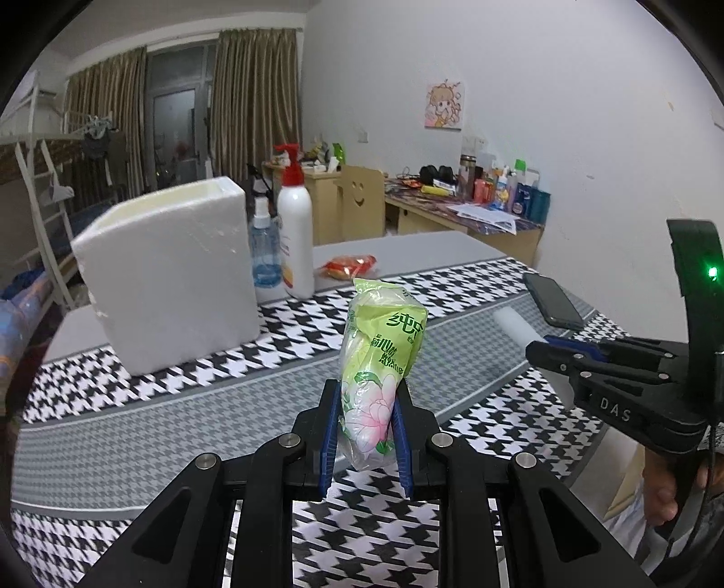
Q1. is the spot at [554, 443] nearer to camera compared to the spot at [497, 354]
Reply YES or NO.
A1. YES

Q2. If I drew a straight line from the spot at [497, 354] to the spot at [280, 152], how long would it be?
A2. Looks like 368.7cm.

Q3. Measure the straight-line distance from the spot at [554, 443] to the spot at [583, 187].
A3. Around 111.9cm.

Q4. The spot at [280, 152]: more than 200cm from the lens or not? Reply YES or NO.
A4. YES

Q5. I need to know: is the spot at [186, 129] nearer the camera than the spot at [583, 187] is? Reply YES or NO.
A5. NO

